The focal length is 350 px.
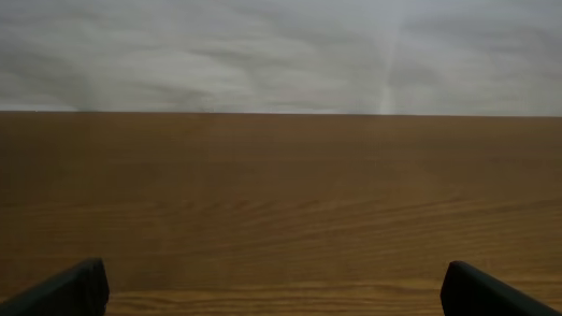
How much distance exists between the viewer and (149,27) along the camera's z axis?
0.546m

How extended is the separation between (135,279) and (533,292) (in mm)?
359

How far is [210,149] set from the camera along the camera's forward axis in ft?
1.676

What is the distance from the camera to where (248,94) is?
2.040 feet

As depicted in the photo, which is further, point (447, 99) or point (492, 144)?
point (447, 99)

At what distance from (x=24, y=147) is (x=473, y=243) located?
59.3 cm

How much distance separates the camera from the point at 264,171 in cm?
47.0

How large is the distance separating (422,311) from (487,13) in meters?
0.523

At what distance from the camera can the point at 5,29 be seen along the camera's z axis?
0.524 m

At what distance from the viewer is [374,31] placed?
585 mm

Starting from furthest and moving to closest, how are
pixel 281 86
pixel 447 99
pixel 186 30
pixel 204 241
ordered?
pixel 447 99, pixel 281 86, pixel 186 30, pixel 204 241

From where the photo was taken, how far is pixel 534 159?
0.544 metres

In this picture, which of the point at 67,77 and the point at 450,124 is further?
the point at 450,124

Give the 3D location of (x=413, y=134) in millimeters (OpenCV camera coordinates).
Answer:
(224, -39, 595)

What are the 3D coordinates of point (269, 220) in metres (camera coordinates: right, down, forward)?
(-0.013, 0.069, 0.386)

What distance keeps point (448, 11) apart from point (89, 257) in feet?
2.053

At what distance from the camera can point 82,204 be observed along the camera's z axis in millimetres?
388

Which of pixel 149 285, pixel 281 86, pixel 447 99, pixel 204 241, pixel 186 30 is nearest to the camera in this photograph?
pixel 149 285

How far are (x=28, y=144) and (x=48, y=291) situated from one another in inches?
20.78

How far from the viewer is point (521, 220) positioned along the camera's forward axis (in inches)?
16.21

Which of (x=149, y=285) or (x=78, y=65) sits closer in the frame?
(x=149, y=285)

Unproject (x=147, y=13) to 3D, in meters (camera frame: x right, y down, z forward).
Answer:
(-0.210, -0.227, 0.536)

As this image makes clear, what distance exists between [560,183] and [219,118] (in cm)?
51.9
